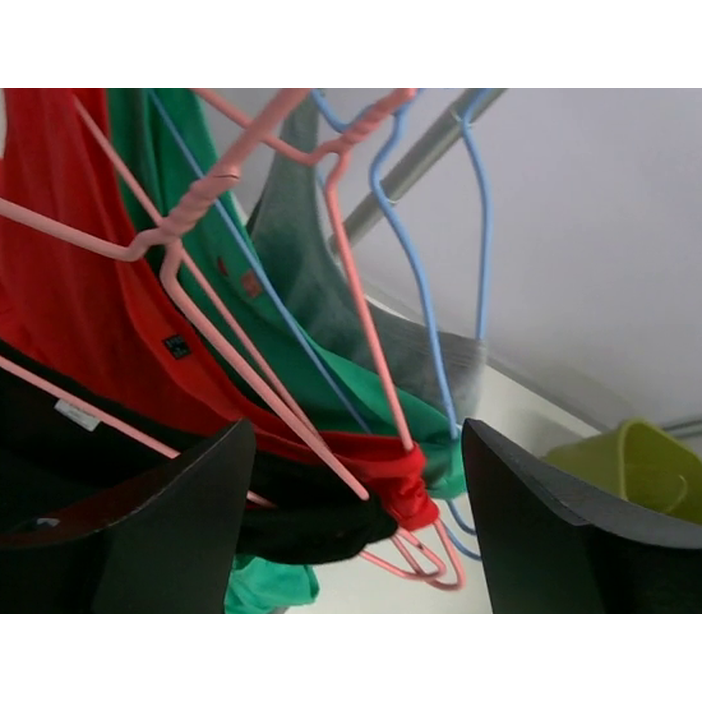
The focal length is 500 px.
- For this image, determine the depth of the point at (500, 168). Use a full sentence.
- From the viewpoint of this photo, the point at (500, 168) is 54.9 centimetres away.
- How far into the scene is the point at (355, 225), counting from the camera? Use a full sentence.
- In this image, the depth of the point at (355, 225) is roughly 46.1 centimetres.
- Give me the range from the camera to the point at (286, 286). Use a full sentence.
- Looking through the camera, the point at (286, 286) is about 37.7 centimetres away.
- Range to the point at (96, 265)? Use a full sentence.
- The photo places the point at (96, 265) at a depth of 29.7 centimetres.
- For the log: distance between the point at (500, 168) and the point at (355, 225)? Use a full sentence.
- The direct distance between the point at (500, 168) and the point at (355, 225) works out to 20.0 centimetres.
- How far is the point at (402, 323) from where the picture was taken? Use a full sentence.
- The photo places the point at (402, 323) at a depth of 28.3 centimetres.
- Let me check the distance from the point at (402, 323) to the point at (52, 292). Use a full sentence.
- A string stretched from the point at (402, 323) to the point at (52, 292) would measure 22.3 centimetres.
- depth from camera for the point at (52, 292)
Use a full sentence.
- In camera coordinates, the point at (52, 292) has a depth of 32.2 centimetres.
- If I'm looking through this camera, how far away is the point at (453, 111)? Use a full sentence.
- The depth of the point at (453, 111) is 35.1 centimetres.
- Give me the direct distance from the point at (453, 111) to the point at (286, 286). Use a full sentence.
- The straight-line distance between the point at (453, 111) and the point at (286, 286) is 17.0 centimetres.
